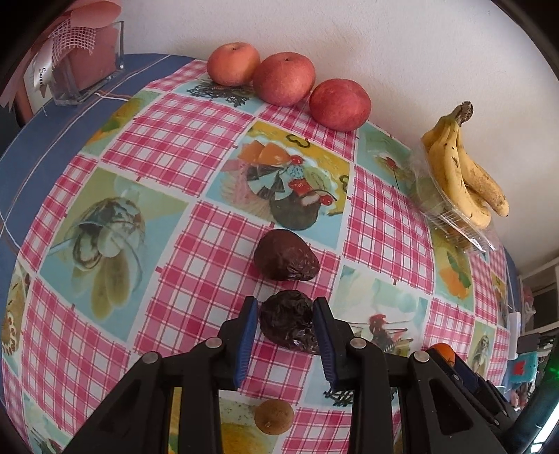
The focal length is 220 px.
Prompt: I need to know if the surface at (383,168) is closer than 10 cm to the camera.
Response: nope

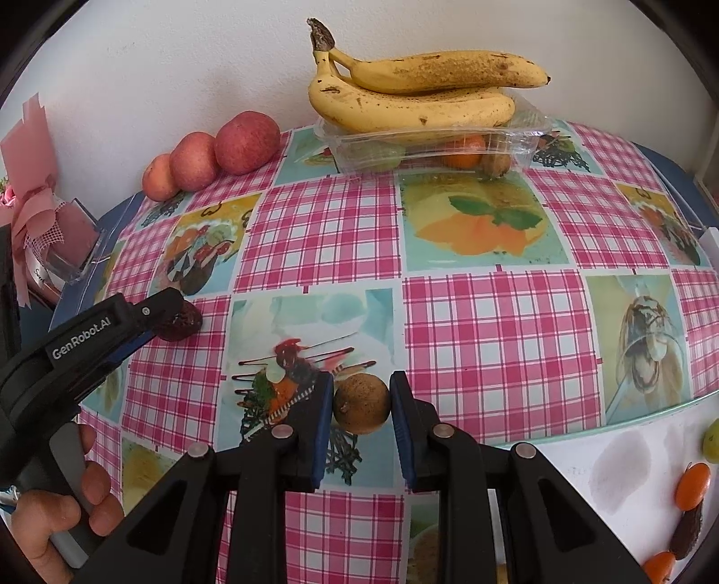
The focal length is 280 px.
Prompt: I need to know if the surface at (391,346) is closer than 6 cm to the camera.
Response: nope

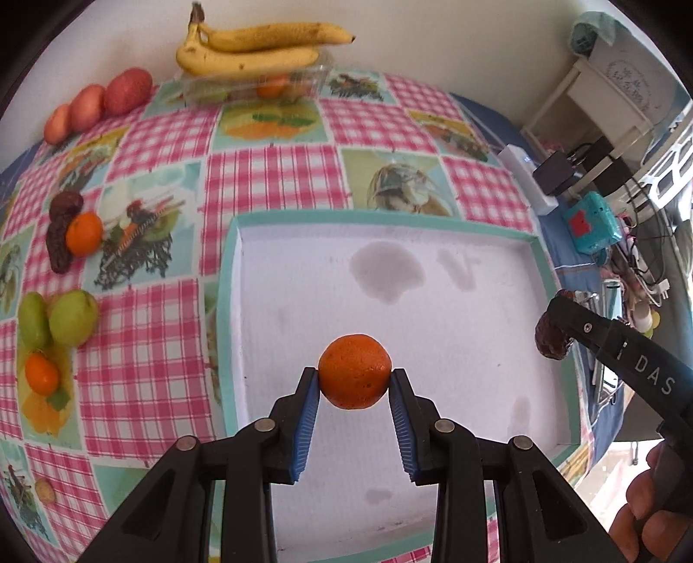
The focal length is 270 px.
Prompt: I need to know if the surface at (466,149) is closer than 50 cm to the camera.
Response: yep

